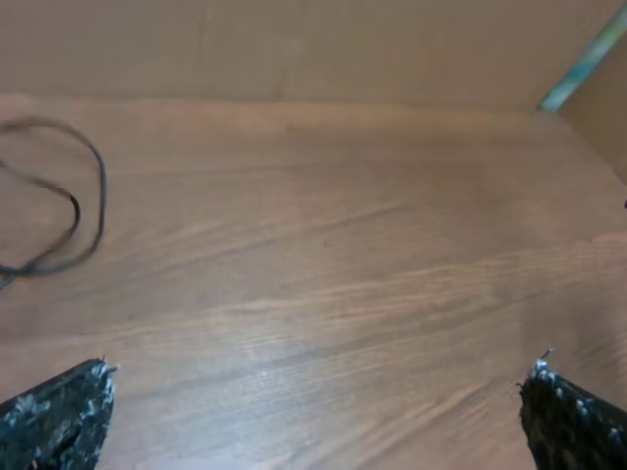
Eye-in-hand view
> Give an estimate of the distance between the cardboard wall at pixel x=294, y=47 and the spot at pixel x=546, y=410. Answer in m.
0.686 metres
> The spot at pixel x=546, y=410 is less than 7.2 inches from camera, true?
yes
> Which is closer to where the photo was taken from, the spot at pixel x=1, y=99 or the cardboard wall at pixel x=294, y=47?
the spot at pixel x=1, y=99
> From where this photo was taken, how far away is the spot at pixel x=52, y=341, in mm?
405 millimetres
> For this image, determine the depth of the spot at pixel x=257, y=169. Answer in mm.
626 millimetres
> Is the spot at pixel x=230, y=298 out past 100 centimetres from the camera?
no
